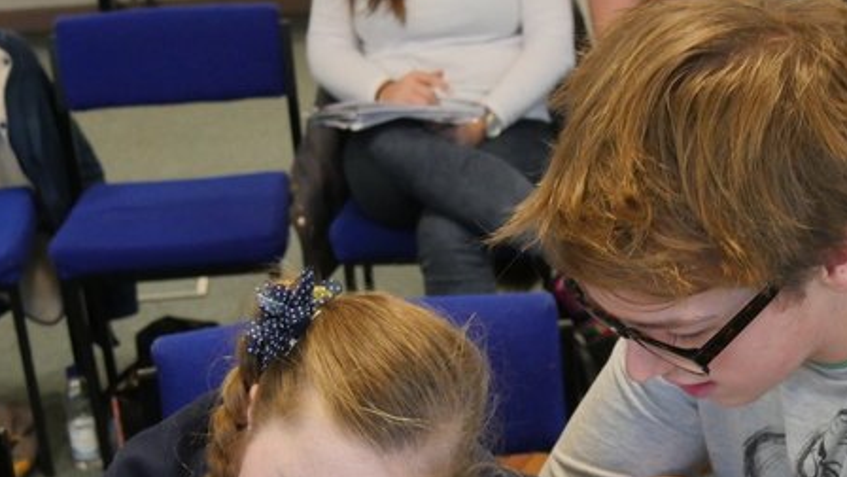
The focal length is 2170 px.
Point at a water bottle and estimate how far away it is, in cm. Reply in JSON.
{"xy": [80, 424], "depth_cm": 339.8}
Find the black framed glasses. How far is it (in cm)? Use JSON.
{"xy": [679, 353], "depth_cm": 156.5}
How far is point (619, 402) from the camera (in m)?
1.880
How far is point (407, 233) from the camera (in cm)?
319.6
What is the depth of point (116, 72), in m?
3.387
